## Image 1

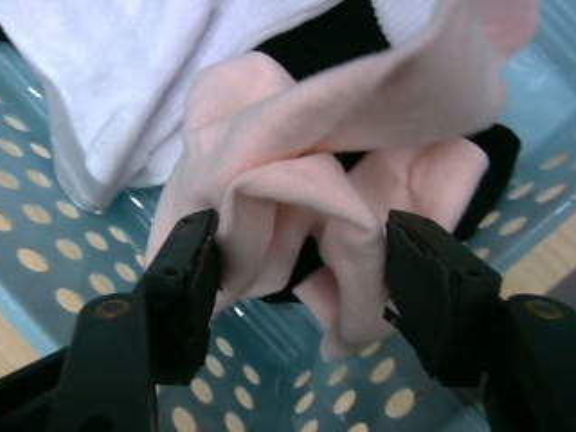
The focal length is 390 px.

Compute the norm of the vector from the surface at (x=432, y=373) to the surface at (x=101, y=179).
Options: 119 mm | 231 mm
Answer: 119 mm
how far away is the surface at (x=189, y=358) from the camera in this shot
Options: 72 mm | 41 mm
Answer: 72 mm
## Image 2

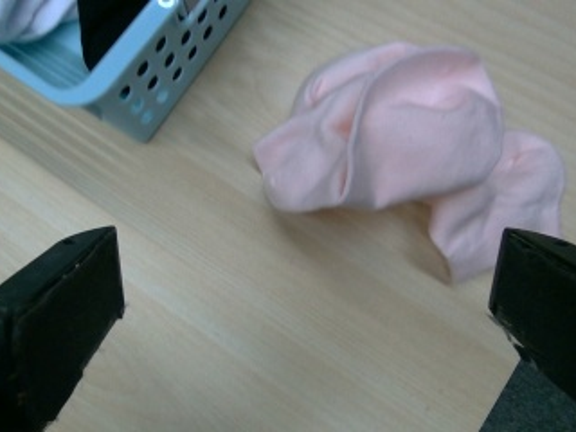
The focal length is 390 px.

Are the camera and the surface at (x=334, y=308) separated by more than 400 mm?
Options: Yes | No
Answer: No
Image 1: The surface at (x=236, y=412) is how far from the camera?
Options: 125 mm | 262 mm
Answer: 125 mm
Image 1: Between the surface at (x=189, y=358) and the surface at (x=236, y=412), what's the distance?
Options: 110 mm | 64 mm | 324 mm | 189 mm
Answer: 64 mm
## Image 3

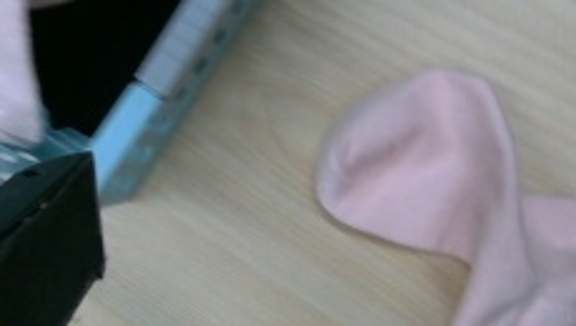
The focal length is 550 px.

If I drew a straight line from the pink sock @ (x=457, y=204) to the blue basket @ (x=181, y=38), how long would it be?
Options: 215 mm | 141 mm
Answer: 141 mm
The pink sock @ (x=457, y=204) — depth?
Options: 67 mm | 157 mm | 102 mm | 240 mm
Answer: 240 mm
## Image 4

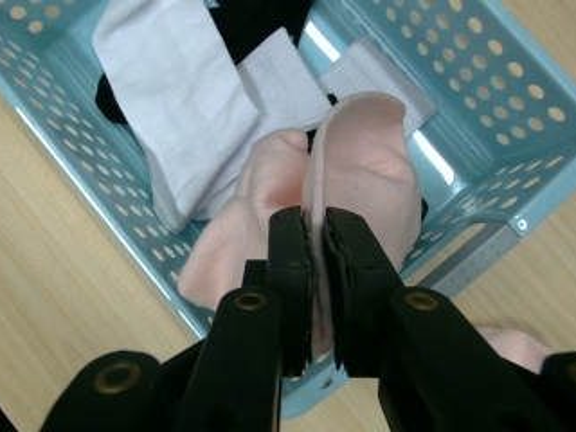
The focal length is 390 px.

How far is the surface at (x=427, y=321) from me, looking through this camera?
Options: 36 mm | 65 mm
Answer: 65 mm
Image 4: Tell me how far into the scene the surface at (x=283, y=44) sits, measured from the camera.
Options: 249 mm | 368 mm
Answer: 249 mm
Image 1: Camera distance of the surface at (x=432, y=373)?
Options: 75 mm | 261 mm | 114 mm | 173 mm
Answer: 75 mm
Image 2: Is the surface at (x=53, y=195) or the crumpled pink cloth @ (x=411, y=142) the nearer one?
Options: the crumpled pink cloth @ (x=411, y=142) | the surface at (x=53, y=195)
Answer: the crumpled pink cloth @ (x=411, y=142)
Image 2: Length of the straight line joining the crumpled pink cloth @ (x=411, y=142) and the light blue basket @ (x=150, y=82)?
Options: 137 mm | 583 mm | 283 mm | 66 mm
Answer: 137 mm
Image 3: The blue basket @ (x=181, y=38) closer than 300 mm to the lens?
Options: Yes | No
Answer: Yes
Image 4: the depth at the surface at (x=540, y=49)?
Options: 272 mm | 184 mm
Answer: 184 mm
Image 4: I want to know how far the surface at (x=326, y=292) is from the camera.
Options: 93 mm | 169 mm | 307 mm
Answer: 93 mm
